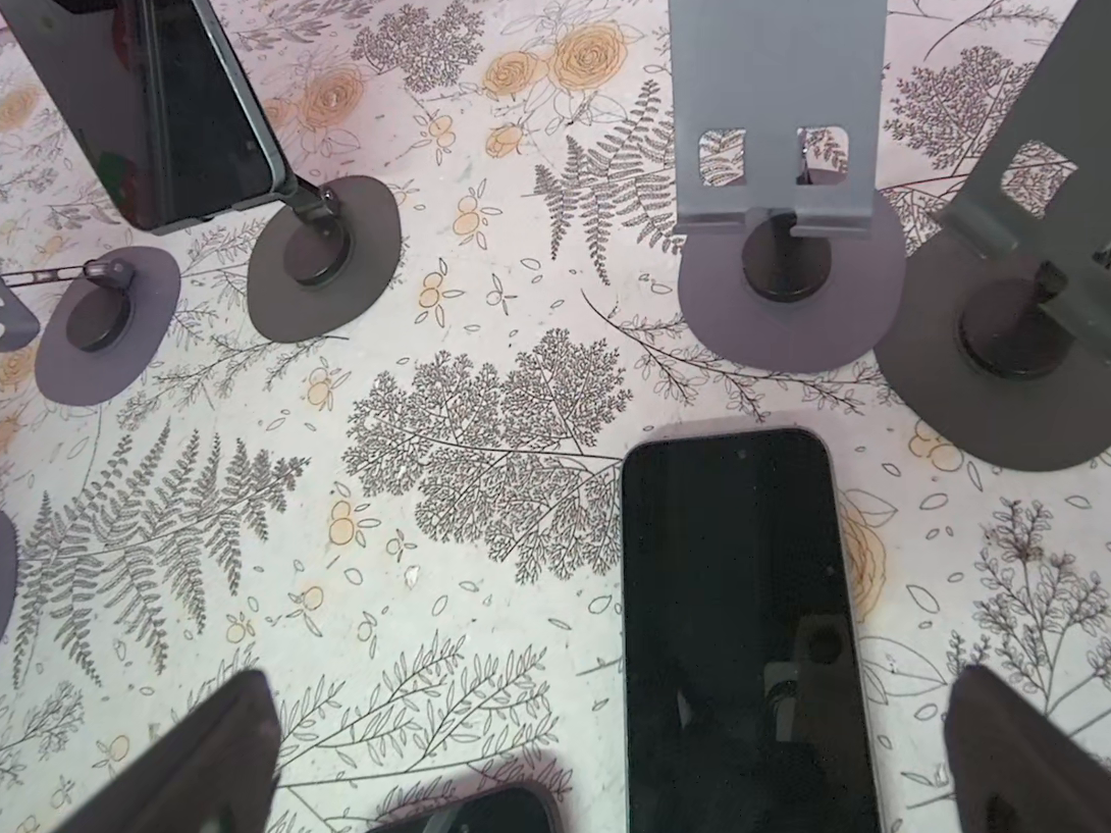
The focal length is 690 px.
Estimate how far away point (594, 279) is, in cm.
28.4
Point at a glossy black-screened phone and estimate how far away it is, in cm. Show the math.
Position in the image: (755, 822)
Edge pixels: (626, 693), (861, 687)
Size in the image = √((861 - 626)² + (693 - 687)²) = 235 px
Real size ≈ 7.0 cm
Depth = focal length · real size / size in the image = 690 · 7.0 / 235 = 20.6 cm
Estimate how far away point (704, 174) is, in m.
0.213
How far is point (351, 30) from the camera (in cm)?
39.5
